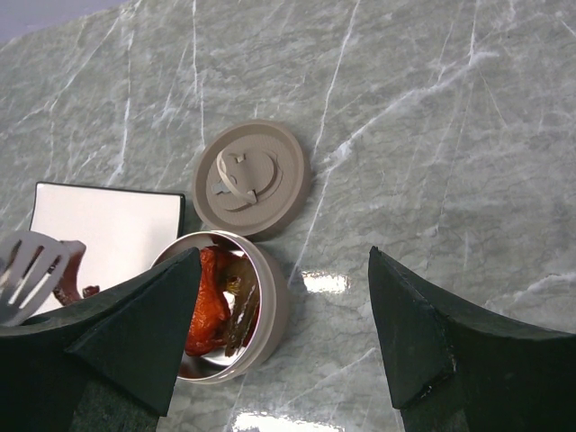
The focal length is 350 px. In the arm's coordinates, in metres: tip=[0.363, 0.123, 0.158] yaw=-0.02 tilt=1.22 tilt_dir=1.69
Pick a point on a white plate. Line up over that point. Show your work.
White plate: pixel (124, 227)
Spot straight below the gripper: (356, 291)
Offset right in the picture ≈ -0.230 m
Offset up in the picture ≈ 0.069 m
Picture right, in the arm's axes = (cos(yaw), sin(yaw)) = (cos(-0.02), sin(-0.02)) = (1.000, -0.020)
Picture up, in the arm's axes = (-sin(yaw), cos(yaw)) = (0.020, 1.000)
Move = offset right · picture right + offset up · picture up = -0.230 · (1.000, -0.020) + 0.069 · (0.020, 1.000) = (-0.229, 0.074) m
Goal = tip + move = (0.363, 0.123) + (-0.229, 0.074) = (0.134, 0.197) m
Distance to move = √((-0.229)² + 0.074²) = 0.241 m
Lined up already (within 0.02 m)? 0.241 ≥ 0.02, so no
